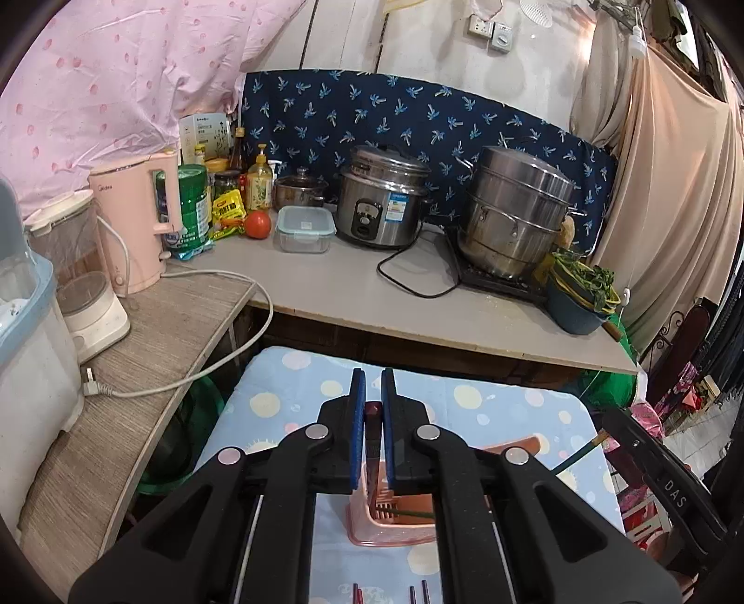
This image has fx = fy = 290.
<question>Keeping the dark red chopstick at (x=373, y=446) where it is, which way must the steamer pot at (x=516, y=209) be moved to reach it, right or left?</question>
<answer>Left.</answer>
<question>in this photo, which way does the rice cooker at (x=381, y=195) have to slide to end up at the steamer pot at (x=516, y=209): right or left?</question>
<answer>Right.</answer>
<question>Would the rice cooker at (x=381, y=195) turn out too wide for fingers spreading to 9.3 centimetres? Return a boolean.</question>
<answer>True</answer>
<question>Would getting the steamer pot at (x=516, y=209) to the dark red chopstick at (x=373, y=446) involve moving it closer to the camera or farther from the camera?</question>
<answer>Closer.</answer>
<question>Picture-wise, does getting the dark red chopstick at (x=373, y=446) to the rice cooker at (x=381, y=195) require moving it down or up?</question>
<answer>Up.</answer>
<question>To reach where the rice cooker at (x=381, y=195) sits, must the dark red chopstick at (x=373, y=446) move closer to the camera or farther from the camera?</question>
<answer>Farther.</answer>
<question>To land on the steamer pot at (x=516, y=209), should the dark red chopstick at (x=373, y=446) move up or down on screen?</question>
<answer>Up.</answer>
